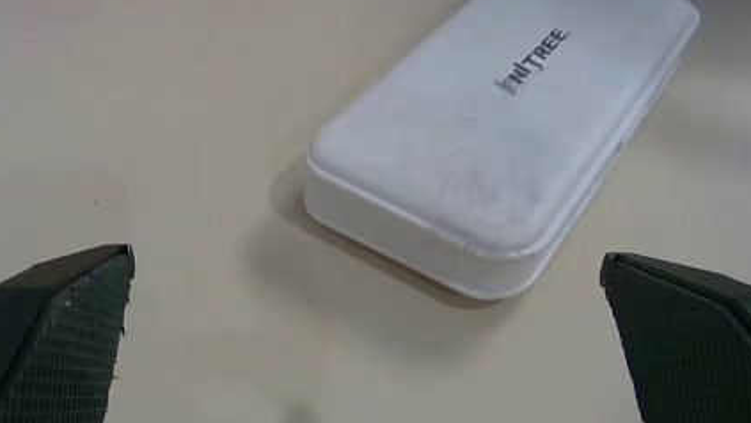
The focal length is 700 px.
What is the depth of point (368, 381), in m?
0.182
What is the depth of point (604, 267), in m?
0.106
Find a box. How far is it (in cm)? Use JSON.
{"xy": [508, 118], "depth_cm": 21.4}
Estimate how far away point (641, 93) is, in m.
0.232
